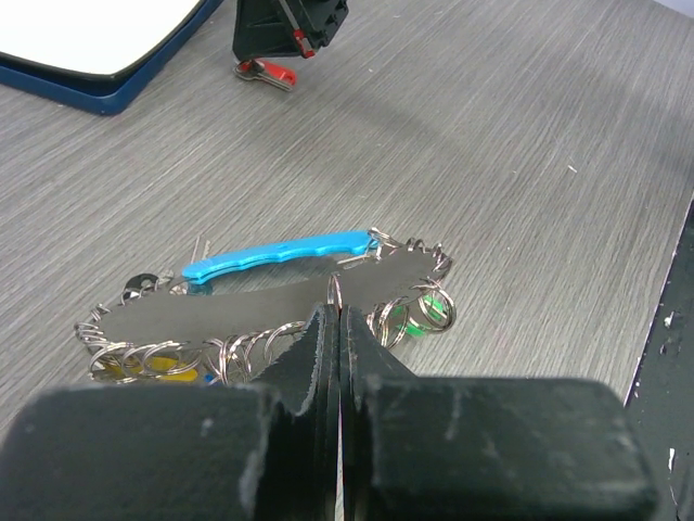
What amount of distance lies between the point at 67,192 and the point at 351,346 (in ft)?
0.867

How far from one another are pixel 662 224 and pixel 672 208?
23mm

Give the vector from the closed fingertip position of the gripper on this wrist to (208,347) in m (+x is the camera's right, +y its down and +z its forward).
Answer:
(-0.058, 0.019, 0.037)

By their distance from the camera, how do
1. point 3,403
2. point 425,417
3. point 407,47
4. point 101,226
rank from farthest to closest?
point 407,47, point 101,226, point 3,403, point 425,417

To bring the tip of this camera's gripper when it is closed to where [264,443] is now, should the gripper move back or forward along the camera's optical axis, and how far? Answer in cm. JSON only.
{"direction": "back", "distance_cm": 11.5}

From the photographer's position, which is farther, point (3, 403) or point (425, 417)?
point (3, 403)

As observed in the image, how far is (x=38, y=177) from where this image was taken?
0.921 feet

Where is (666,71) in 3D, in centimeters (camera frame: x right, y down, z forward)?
(33.5, -20.2, 44.4)

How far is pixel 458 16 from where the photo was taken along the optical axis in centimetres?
44.2

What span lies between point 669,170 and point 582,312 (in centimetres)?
18.5

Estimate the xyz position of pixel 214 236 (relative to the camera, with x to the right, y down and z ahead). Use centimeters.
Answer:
(-8.7, -1.7, 27.6)

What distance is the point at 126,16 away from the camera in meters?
0.350

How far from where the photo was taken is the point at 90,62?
0.307 metres

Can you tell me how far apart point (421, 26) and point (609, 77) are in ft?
0.647

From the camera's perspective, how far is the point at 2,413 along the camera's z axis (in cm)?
21.1

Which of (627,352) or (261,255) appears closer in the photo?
(261,255)

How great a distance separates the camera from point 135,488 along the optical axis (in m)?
0.029

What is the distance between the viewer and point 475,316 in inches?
10.69

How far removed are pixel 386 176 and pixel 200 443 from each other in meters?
0.302

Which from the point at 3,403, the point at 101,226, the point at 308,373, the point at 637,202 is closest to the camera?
the point at 308,373

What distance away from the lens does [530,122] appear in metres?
0.373

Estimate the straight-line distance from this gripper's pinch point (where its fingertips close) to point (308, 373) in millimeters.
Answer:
64

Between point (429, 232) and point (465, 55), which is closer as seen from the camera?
point (429, 232)

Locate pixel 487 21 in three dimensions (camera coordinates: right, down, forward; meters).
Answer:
(0.148, -0.256, 0.446)

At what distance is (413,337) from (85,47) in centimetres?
32.3

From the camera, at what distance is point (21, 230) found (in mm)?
260

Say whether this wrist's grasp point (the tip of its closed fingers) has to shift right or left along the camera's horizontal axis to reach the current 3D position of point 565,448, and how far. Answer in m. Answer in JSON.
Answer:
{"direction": "right", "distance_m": 0.019}
